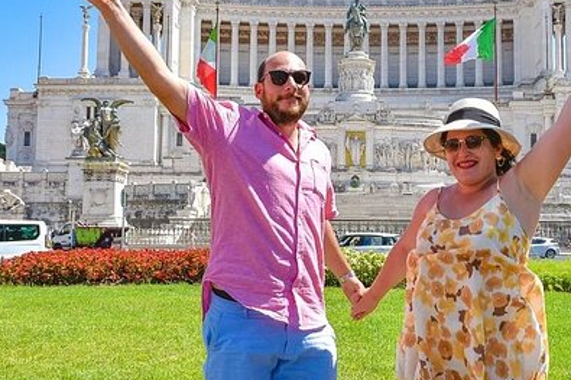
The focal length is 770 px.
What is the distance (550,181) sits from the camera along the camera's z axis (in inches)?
142

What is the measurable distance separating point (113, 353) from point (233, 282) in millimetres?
6859

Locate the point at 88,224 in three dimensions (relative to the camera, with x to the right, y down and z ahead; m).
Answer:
(-8.27, 1.45, 33.53)

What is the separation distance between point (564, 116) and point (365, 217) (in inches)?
1422

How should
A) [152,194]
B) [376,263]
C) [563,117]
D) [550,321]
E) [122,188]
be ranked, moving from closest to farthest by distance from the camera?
[563,117] < [550,321] < [376,263] < [122,188] < [152,194]

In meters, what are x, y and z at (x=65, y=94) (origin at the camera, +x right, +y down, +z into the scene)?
(-20.01, -8.78, 72.32)

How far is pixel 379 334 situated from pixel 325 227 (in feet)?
23.4

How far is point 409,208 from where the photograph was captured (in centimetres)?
4134

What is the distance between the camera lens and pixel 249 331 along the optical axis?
3.77 metres

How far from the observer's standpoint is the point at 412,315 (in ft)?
12.5

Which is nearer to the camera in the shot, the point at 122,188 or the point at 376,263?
the point at 376,263

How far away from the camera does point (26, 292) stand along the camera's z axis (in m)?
18.0

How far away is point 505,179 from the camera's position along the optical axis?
372 cm

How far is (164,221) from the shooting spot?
127 ft

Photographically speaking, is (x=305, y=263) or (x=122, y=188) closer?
(x=305, y=263)

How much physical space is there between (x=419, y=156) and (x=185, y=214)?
23681mm

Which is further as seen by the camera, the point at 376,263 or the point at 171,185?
the point at 171,185

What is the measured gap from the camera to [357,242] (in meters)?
25.6

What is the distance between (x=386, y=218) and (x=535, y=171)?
107ft

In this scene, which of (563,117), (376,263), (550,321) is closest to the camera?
(563,117)

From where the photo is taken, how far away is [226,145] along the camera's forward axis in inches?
158

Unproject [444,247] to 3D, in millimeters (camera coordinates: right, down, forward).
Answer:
(771, 282, 3677)

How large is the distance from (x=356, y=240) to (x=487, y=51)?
77.3 feet
